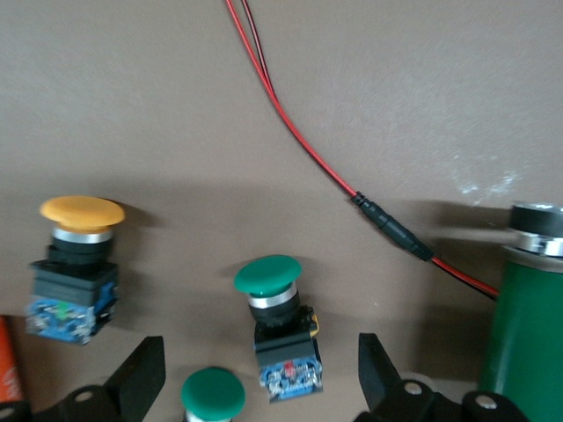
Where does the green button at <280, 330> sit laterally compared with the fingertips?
Right: 0.8 centimeters.
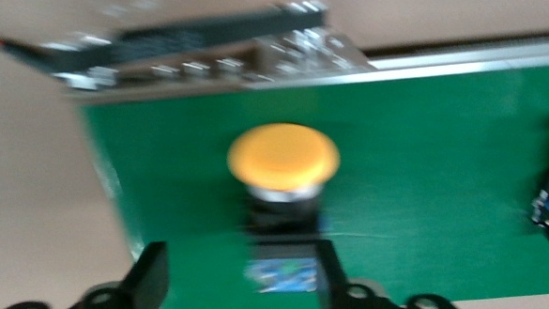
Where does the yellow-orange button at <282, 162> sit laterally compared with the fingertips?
Right: 1.8 centimeters.
